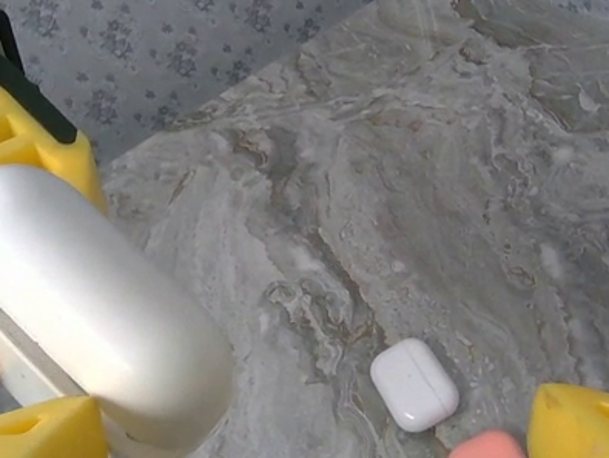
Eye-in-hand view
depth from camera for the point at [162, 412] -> 0.093 m
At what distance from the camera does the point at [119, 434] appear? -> 0.095 m
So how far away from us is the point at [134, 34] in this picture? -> 0.703 m
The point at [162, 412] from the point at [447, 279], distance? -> 0.389 m
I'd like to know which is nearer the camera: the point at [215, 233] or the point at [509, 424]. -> the point at [509, 424]
